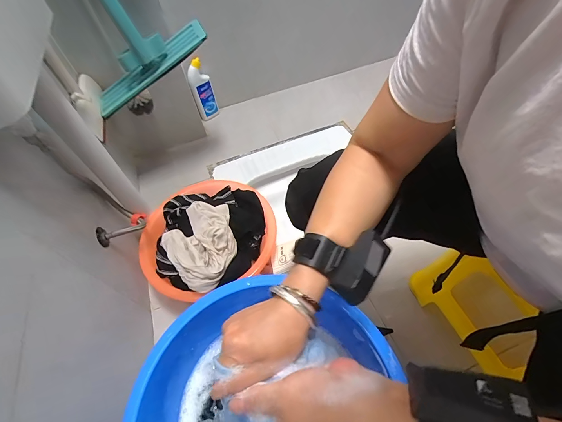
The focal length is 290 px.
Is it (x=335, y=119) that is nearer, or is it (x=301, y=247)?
(x=301, y=247)

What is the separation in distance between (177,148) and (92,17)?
43.9cm

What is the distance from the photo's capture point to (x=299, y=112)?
129.7cm

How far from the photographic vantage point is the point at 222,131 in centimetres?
113.2

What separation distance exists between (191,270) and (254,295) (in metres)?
0.238

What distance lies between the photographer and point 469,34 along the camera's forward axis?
18.7 cm

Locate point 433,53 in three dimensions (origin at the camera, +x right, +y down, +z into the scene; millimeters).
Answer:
(118, -122, 221)

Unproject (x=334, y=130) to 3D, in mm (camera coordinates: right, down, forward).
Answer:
(209, -314, 1118)

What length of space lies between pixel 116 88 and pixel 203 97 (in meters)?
0.369

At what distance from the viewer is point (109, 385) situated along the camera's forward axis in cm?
64.1

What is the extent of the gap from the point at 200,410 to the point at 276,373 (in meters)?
0.291

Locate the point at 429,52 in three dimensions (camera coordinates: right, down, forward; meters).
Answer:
(0.117, -0.124, 0.224)

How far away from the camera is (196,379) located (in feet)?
1.553

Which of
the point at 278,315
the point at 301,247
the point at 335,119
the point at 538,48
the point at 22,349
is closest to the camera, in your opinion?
the point at 538,48

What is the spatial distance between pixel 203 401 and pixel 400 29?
4.882ft

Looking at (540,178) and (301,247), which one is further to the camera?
(301,247)

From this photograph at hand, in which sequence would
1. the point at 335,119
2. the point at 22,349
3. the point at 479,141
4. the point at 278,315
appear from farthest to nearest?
1. the point at 335,119
2. the point at 22,349
3. the point at 278,315
4. the point at 479,141

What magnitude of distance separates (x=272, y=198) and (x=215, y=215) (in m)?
0.384

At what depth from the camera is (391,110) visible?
29.2cm

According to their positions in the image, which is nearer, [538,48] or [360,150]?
[538,48]

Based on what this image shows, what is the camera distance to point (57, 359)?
0.600 metres

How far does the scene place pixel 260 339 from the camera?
0.833ft

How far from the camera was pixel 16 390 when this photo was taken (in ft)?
1.827
